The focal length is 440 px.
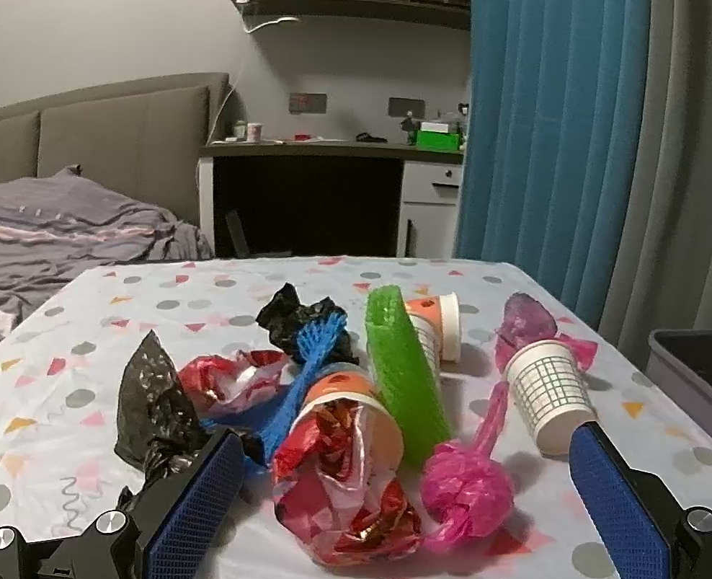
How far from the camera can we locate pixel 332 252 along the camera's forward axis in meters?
1.818

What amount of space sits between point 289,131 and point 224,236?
0.642 metres

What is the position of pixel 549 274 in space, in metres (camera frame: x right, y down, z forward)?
(0.425, -0.037, 0.906)

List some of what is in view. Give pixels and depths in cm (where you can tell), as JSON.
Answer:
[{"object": "checked paper cup", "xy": [553, 396], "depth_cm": 30.1}, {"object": "green mesh sleeve", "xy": [404, 372]}, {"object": "desk", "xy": [311, 195], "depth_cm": 174.9}, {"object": "pink knotted bag", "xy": [469, 489], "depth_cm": 22.3}, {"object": "black bag", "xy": [153, 408], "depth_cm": 25.7}, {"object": "orange cup", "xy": [377, 417], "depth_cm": 25.4}]

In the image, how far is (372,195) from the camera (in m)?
1.680

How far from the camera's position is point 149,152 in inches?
63.90

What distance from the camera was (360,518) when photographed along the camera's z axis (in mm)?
209

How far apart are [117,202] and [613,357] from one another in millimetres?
1715

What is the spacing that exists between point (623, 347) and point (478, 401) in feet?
1.356

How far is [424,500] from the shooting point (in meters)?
0.249

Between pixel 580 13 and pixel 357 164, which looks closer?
pixel 580 13

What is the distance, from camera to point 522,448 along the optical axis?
317 mm

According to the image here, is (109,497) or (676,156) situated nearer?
(109,497)

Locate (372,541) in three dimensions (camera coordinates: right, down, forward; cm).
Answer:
(0.6, 13.1, 20.4)

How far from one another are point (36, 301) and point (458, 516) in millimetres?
991

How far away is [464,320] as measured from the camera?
54.6 centimetres

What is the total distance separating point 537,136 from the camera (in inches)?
37.91

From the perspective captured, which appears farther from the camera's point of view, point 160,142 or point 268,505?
point 160,142
